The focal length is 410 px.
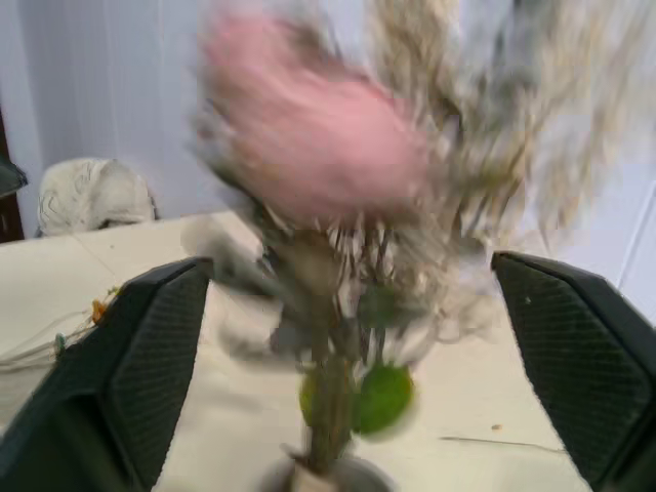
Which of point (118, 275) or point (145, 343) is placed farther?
point (118, 275)

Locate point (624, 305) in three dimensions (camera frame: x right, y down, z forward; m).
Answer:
(0.052, 0.010, 0.069)

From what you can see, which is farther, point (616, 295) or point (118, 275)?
point (118, 275)

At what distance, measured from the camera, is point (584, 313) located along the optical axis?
0.07 m

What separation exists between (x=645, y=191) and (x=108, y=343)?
0.58 m

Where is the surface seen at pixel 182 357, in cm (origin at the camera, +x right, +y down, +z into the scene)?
(-2.8, 2.3, 8.1)

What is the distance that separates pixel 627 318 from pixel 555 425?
0.084 ft

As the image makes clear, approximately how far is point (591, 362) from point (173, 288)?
0.249 ft

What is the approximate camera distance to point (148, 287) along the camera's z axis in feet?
0.24

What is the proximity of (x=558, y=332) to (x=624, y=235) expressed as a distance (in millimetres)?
524

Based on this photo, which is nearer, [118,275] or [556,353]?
[556,353]

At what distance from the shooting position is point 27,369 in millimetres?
410

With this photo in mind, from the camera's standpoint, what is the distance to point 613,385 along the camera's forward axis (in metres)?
0.06

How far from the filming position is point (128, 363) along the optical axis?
0.202 ft

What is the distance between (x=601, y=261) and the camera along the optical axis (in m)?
0.51

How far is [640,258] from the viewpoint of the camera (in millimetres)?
484

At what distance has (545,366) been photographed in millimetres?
80
